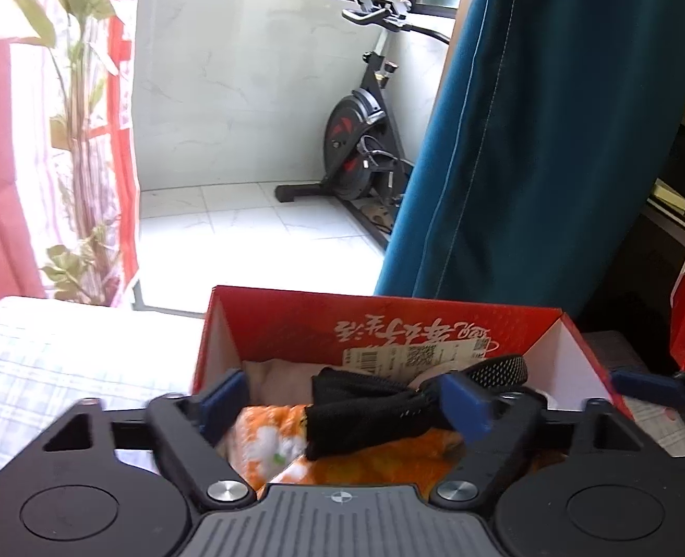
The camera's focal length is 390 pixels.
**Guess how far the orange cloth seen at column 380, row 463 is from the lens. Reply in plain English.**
It's 21 centimetres away.

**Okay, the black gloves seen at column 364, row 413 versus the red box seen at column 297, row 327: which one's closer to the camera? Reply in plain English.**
Closer: the black gloves

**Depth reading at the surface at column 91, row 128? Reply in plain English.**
Depth: 55 centimetres.

